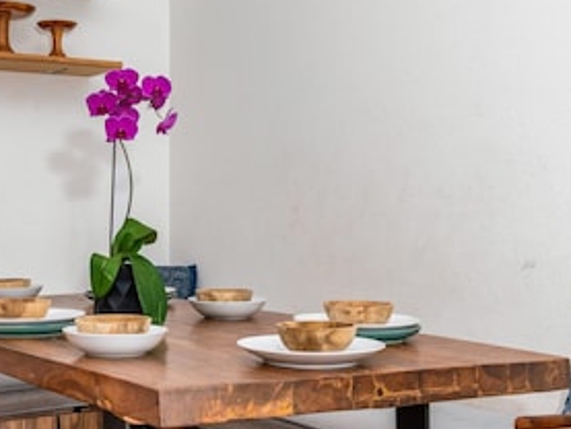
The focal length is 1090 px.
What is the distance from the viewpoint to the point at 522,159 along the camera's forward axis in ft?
9.37

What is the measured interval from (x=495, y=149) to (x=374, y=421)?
2.64ft

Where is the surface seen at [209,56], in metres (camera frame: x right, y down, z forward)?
(-0.29, -0.60, 4.12)

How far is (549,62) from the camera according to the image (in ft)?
9.12

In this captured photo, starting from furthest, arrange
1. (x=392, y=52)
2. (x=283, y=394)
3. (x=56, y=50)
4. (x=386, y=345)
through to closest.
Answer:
1. (x=56, y=50)
2. (x=392, y=52)
3. (x=386, y=345)
4. (x=283, y=394)

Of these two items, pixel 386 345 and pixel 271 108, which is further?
pixel 271 108

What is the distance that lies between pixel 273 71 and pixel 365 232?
74 centimetres

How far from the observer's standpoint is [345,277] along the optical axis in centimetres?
346

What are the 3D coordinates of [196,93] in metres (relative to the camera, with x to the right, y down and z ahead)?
(-0.34, -0.47, 4.19)

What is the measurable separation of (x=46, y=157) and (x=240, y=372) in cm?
259

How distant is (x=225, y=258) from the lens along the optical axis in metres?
4.04

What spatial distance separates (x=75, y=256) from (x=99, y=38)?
86cm

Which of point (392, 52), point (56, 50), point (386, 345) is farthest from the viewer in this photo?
point (56, 50)

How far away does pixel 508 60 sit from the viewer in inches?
114

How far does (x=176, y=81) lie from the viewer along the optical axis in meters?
4.33

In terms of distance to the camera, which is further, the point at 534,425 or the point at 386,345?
the point at 386,345

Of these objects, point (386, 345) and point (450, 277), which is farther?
point (450, 277)

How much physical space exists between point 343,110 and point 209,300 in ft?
3.78

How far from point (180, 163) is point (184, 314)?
1.76m

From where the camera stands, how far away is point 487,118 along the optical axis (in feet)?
9.70

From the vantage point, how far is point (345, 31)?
3.45 metres

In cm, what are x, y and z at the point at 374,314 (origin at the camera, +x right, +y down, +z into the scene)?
(17, 19, 214)

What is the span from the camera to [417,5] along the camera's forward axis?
3.18m
